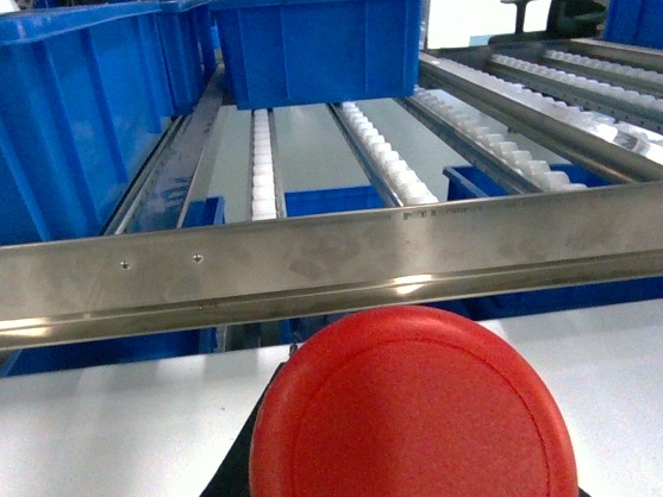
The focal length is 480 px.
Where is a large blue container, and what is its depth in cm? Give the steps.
Pixel: (298, 67)
Edge pixels: (224, 54), (418, 37)
Apparent span = √((418 - 224)² + (54 - 37)²) = 195 px
Real span ≈ 31.3 cm
Depth = focal length · real span / apparent span = 480 · 31.3 / 195 = 77.0 cm
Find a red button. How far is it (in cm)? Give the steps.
Pixel: (410, 433)
Edge pixels: (255, 428), (565, 428)
Apparent span = 565 - 255 = 310 px
Real span ≈ 4.1 cm
Depth = focal length · real span / apparent span = 480 · 4.1 / 310 = 6.3 cm
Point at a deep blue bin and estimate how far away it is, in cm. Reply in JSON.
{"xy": [650, 14], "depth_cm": 107.3}
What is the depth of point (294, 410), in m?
0.06
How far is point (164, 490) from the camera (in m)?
0.39
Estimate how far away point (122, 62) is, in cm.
50.9
